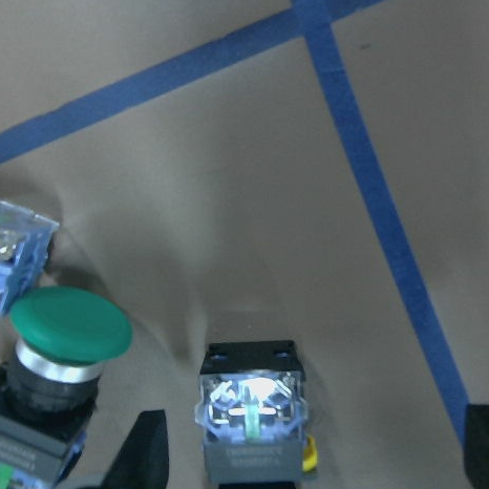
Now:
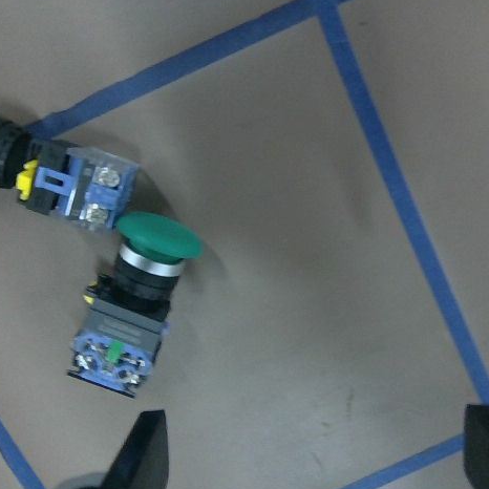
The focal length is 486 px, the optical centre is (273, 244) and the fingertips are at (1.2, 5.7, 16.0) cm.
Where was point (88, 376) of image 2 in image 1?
out of view
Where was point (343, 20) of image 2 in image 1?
[338, 42]
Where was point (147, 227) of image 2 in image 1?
[49, 318]
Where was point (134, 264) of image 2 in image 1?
[30, 367]
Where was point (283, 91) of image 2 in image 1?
[256, 133]
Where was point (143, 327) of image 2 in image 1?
[40, 448]
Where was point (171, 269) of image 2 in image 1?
[82, 372]
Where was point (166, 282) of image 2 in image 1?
[73, 390]
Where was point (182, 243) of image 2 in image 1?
[96, 340]
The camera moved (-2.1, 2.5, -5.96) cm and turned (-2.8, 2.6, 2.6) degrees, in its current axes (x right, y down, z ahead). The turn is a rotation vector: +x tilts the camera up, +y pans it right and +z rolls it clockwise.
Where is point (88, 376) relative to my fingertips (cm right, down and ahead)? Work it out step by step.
In image 1: out of view, so can't triangulate
Estimated depth: about 22.0 cm
Right of the camera = (x - centre x) * depth / focal length = (88 - 273) * 22.0 / 486 = -8.4 cm
Down from the camera = (y - centre y) * depth / focal length = (376 - 244) * 22.0 / 486 = 6.0 cm
Offset = (right, down, depth) - fingertips = (-8.4, 6.0, 22.0) - (1.2, 5.7, 16.0) = (-9.6, 0.3, 6.0) cm
Would closing now pinch that exact spot? no
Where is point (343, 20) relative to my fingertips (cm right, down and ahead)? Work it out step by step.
In image 1: (338, 42)
Lens distortion: small
Corrected for the turn = (338, 42) rotated by (2.8, -2.6, -2.6) degrees = (307, 12)
Shift in x = 307 - 343 = -36 px
Pixels from centre = 307 - 273 = 34 px
Depth = (focal length * move right - pixels from centre * move ahead) / shift = (486 * (-2.1) - 34 * (-5.96)) / (-36) = (-1020.6 - (-202.64)) / (-36) = -817.96 / (-36) = 22.7 cm
Right of the camera = (x - centre x) * depth / focal length = (343 - 273) * 22.7 / 486 = 3.3 cm
Down from the camera = (y - centre y) * depth / focal length = (20 - 244) * 22.7 / 486 = -10.5 cm
Offset = (right, down, depth) - fingertips = (3.3, -10.5, 22.7) - (1.2, 5.7, 16.0) = (2.1, -16.2, 6.7) cm
Would closing now pinch that exact spot? no
